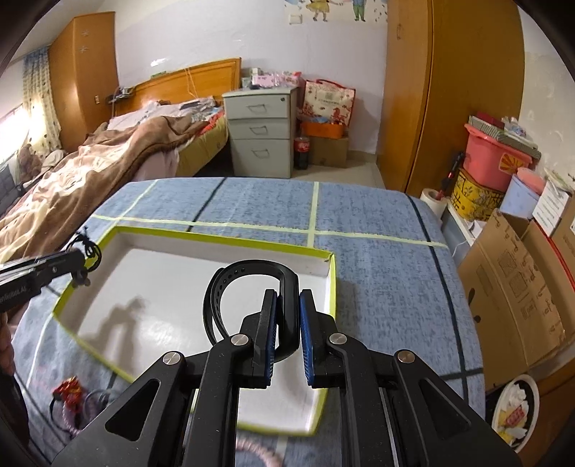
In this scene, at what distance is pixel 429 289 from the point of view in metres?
0.193

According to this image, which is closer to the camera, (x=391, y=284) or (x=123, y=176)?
(x=391, y=284)

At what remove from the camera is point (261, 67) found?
126.9cm

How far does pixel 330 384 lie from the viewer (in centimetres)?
6.1

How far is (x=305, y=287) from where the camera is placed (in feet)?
0.668

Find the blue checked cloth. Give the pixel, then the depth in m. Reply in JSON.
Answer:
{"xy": [377, 272], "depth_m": 0.215}

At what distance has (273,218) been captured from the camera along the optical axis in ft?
0.919

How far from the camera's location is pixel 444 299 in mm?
183

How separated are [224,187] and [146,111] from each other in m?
1.717

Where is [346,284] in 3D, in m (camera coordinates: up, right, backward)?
(-0.042, 0.059, -0.207)

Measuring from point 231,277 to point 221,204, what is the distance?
0.195 metres

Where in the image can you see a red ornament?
(68, 389)

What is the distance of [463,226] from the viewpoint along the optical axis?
0.679 metres

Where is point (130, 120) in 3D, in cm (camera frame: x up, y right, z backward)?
(100.0, -129.3, -129.1)

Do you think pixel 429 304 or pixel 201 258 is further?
pixel 201 258

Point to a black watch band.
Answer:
[248,283]

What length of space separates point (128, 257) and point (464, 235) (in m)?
0.998

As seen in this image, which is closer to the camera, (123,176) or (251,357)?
(251,357)

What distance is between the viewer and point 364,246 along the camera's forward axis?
0.242m

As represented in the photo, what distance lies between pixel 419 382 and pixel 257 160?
1420 millimetres
